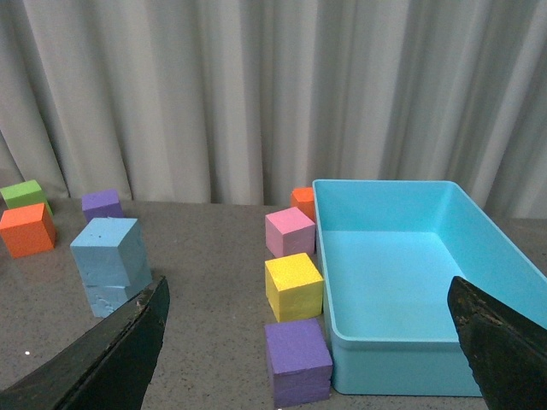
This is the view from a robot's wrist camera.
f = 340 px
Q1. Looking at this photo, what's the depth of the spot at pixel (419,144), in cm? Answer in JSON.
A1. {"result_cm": 67.8}

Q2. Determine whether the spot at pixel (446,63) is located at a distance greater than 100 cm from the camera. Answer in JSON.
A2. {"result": false}

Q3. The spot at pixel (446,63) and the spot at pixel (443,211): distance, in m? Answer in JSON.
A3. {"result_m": 0.256}

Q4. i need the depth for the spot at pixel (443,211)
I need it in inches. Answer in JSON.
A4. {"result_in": 23.2}

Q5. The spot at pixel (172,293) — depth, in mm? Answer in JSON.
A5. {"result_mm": 487}

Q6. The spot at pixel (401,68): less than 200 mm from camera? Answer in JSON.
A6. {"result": false}

